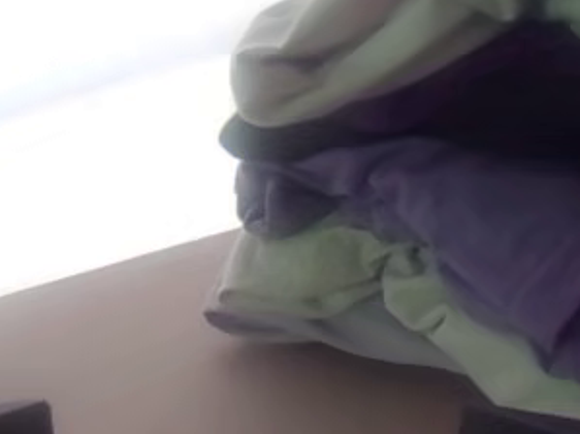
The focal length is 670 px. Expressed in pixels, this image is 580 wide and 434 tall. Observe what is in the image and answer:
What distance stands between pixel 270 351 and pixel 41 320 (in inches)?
8.27

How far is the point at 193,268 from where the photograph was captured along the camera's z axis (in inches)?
19.72

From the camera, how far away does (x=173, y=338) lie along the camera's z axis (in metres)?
0.41

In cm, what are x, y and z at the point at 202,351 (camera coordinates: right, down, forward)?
(-5.1, 7.9, 38.2)

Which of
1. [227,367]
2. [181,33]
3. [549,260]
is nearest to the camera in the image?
[549,260]

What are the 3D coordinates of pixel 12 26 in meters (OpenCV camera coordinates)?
(-0.282, -0.200, 0.624)

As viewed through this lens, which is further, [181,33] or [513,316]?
[181,33]

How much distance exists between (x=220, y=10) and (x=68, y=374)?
0.41 meters

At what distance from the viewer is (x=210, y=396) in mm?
338

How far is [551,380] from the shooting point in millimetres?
220

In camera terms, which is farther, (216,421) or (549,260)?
(216,421)

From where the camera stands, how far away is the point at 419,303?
0.28 meters

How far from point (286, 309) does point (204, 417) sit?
0.07 metres

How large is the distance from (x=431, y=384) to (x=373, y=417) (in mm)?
33

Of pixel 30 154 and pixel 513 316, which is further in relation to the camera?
pixel 30 154

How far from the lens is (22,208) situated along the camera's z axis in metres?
0.68

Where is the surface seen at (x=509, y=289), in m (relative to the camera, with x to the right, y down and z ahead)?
(0.073, 0.023, 0.211)

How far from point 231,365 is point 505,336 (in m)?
0.18

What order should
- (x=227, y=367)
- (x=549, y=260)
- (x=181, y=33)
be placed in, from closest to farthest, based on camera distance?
(x=549, y=260) → (x=227, y=367) → (x=181, y=33)

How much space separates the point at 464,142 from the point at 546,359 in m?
0.09

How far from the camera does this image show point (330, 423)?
29.6 cm

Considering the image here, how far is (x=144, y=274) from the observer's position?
1.684 ft

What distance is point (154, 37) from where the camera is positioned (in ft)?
2.14
